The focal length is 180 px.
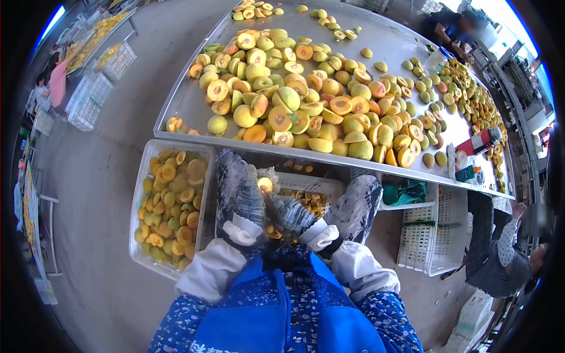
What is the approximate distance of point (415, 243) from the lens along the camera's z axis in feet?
2.27

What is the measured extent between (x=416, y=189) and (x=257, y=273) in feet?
2.23

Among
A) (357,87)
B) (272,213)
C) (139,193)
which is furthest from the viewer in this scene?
(139,193)

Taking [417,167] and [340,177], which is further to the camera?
[340,177]

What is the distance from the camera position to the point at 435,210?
604mm

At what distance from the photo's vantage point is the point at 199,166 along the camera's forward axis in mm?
644

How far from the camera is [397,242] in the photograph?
2.706 feet

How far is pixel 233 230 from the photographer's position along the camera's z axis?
31.4cm

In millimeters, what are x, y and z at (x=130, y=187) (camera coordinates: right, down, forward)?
(-1033, 121, 874)

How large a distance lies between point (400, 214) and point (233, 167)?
935 millimetres

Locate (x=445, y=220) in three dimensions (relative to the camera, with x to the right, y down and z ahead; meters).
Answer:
(0.991, 0.316, 0.754)

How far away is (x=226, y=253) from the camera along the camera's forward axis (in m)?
0.31

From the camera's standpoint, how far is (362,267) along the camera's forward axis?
0.30 metres

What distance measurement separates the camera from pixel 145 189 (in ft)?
2.14

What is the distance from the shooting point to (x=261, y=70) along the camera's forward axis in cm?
49.8

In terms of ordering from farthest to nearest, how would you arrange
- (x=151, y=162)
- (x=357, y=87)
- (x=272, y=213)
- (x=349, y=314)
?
(x=151, y=162), (x=357, y=87), (x=272, y=213), (x=349, y=314)

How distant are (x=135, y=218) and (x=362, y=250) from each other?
2.830ft

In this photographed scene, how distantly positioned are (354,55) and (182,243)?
1041 millimetres

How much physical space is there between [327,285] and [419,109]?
30.80 inches

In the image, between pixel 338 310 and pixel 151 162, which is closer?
pixel 338 310

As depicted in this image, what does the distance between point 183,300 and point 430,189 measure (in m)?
0.99

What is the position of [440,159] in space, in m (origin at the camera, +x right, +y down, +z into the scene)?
(0.608, -0.040, 0.512)

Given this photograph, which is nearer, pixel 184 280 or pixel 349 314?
pixel 349 314
